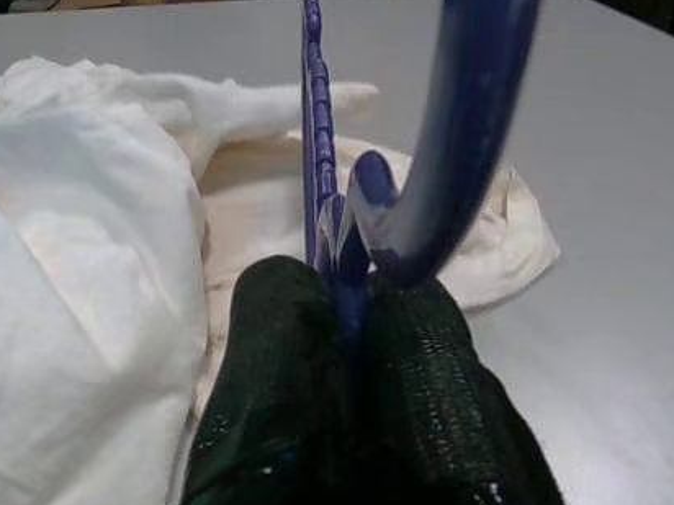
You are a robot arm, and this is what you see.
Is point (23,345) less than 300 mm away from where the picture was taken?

Yep

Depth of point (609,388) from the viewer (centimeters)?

Roughly 25.6 cm.

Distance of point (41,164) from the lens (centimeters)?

Approximately 24.6 cm.

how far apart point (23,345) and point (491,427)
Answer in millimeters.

Somewhere around 155 mm.

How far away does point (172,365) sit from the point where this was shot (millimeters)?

About 213 mm from the camera.

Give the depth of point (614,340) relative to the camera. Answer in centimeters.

Approximately 27.7 cm.

